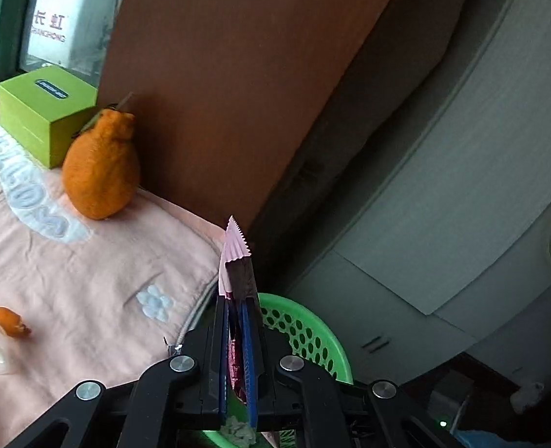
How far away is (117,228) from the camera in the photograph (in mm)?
360

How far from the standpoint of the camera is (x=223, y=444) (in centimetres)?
27.2

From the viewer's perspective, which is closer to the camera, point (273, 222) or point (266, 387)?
point (266, 387)

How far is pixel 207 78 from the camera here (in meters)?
0.32

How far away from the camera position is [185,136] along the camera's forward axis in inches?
14.55

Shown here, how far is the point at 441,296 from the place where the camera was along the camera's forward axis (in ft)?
2.29

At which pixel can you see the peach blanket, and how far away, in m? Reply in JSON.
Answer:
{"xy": [75, 283], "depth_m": 0.279}

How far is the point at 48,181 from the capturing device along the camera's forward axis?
1.120 feet

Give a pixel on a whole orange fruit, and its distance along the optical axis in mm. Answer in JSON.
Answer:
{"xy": [100, 170], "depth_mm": 303}

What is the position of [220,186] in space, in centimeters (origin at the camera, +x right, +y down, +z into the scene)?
(-7.4, -5.1, 40.2)

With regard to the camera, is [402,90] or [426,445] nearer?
[426,445]

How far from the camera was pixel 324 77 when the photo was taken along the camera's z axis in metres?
0.30

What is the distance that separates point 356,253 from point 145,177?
492 mm

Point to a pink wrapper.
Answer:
[237,262]

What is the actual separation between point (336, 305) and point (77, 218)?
2.241 ft

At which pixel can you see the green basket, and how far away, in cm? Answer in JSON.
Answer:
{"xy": [309, 328], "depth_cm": 48.3}

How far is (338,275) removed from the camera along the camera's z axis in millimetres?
742

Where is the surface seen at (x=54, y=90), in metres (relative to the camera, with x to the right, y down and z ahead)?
(-0.355, -0.228, 0.361)

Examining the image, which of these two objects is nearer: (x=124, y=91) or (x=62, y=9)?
(x=124, y=91)

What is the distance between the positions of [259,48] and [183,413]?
0.33m

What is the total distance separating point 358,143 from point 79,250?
1.911 ft
